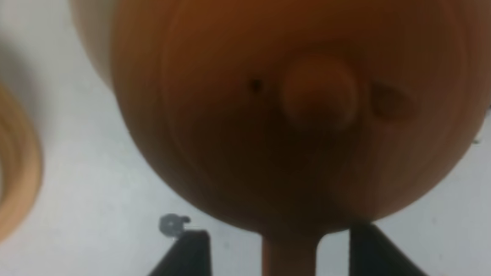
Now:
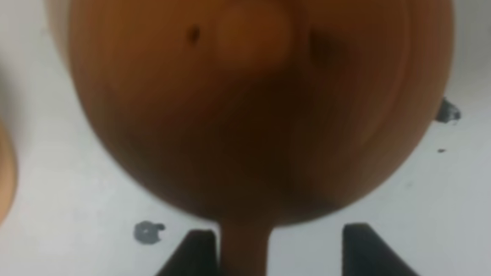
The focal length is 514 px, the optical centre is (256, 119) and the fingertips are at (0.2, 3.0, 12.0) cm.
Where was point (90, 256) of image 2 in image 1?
[114, 249]
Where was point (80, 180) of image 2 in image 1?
[106, 174]
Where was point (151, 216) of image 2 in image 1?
[176, 209]
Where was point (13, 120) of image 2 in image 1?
[38, 113]
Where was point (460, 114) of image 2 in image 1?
out of view
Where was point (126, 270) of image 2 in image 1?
[151, 264]
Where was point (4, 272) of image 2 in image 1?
[29, 264]
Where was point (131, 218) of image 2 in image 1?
[156, 212]
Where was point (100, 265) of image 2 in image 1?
[125, 258]
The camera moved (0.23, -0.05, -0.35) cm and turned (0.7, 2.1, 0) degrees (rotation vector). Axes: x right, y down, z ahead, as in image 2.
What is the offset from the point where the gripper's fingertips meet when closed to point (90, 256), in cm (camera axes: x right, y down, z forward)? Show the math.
In image 1: (114, 249)
Lens distortion: small
Corrected for the turn = (114, 249) rotated by (-0.7, -2.1, 0) degrees = (93, 257)
Disparity in x = 93 - 90 = 3 px, too small to triangulate
Depth: about 18.3 cm
Right of the camera = (x - centre x) * depth / focal length = (90 - 256) * 18.3 / 514 = -5.9 cm
Down from the camera = (y - centre y) * depth / focal length = (256 - 119) * 18.3 / 514 = 4.9 cm
Offset = (right, down, depth) - fingertips = (-5.9, 4.9, 18.3) - (0.2, 3.0, 12.0) = (-6.1, 1.9, 6.3) cm
Between the fingers? no
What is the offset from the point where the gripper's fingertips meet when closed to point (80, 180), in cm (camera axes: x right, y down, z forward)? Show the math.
In image 1: (106, 174)
Lens distortion: small
Corrected for the turn = (106, 174) rotated by (-0.7, -2.1, 0) degrees = (85, 181)
Disparity in x = 85 - 80 = 5 px, too small to triangulate
Depth: about 17.6 cm
Right of the camera = (x - centre x) * depth / focal length = (80 - 256) * 17.6 / 514 = -6.0 cm
Down from the camera = (y - centre y) * depth / focal length = (180 - 119) * 17.6 / 514 = 2.1 cm
Offset = (right, down, depth) - fingertips = (-6.0, 2.1, 17.6) - (0.2, 3.0, 12.0) = (-6.2, -0.9, 5.6) cm
Between the fingers? no
